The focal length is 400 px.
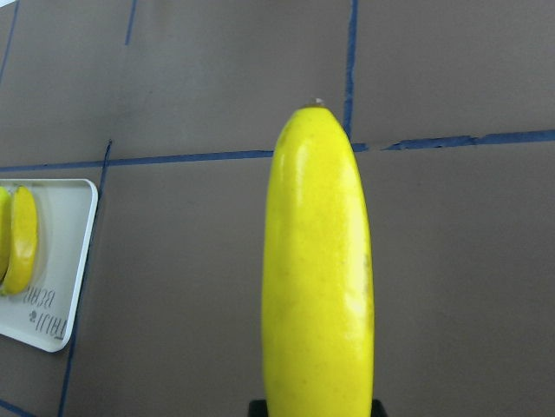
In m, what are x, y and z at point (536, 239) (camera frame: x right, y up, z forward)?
(0.221, -0.028, 0.343)

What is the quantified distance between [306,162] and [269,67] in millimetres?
417

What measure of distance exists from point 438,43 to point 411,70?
0.123 ft

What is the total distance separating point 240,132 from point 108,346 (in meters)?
0.35

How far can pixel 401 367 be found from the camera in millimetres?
373

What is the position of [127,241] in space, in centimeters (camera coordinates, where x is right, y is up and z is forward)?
(-22.0, -4.9, 58.2)

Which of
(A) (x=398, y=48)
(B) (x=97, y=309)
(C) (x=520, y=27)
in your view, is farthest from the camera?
(B) (x=97, y=309)

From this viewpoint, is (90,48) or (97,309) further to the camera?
(90,48)

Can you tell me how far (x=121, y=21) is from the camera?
69.6 cm

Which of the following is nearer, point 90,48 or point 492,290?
point 492,290

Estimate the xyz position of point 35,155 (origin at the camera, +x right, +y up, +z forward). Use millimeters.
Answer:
(-451, 95, 744)

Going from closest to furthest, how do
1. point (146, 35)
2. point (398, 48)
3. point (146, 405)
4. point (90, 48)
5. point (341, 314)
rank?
point (341, 314) < point (398, 48) < point (146, 405) < point (146, 35) < point (90, 48)

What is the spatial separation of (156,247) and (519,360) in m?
0.43

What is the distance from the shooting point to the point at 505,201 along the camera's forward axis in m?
0.36

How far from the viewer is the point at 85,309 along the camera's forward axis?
1.953 ft

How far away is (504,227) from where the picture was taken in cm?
35.6

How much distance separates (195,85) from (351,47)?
23.3cm

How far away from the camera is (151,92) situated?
0.62 meters

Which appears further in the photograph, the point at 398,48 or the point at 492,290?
the point at 398,48

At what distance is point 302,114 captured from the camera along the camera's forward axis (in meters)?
0.15

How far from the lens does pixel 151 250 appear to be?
556 millimetres

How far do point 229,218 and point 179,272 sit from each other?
0.330ft

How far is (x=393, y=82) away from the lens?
17.06 inches
